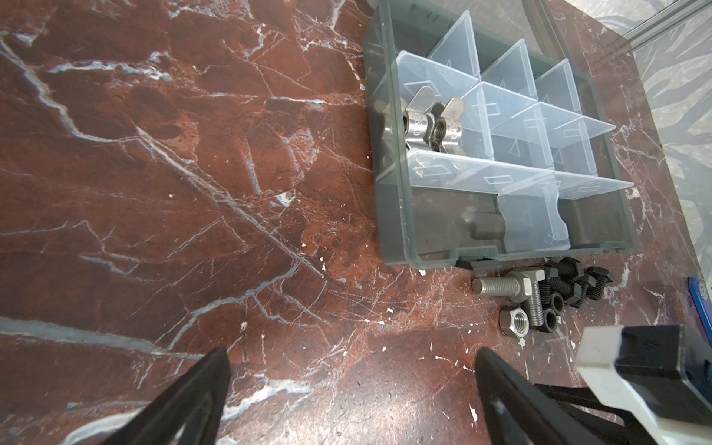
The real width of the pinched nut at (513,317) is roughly 2.8 cm.
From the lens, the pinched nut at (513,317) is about 22.3 cm away.
